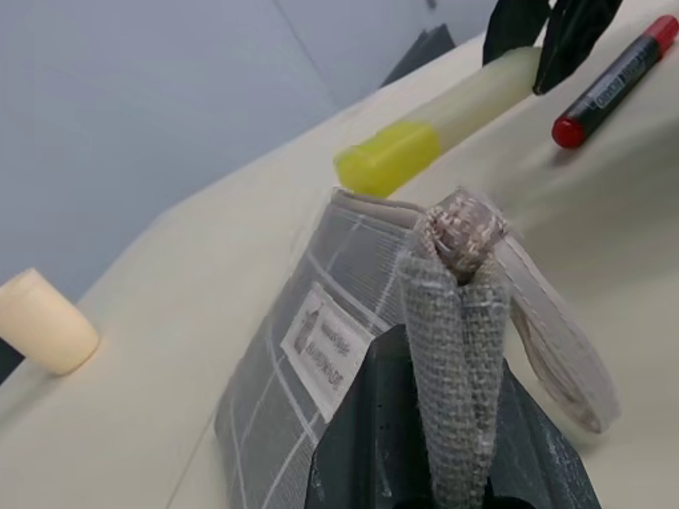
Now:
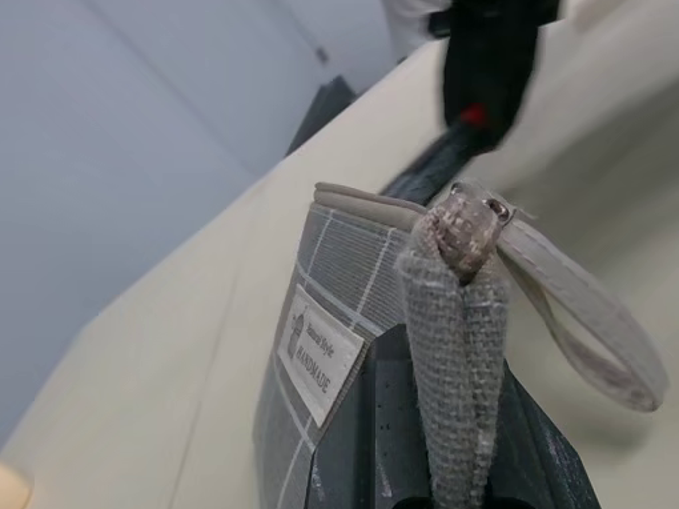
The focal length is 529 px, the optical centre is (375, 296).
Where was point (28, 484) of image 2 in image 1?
[98, 336]
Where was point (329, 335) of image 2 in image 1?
moved
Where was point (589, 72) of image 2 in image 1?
out of view
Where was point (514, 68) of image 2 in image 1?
moved
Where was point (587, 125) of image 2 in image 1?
out of view
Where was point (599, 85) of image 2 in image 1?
out of view
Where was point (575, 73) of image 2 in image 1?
out of view
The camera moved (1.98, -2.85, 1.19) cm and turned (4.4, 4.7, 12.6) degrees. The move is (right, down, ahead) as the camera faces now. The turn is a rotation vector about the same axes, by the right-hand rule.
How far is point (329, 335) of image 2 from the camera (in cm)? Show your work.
Match in image 1: it moved, so can't triangulate
Depth by eye ≈ 15.1 cm
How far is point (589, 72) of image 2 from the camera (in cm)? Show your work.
Match in image 1: out of view, so can't triangulate
Depth by eye ≈ 29.1 cm
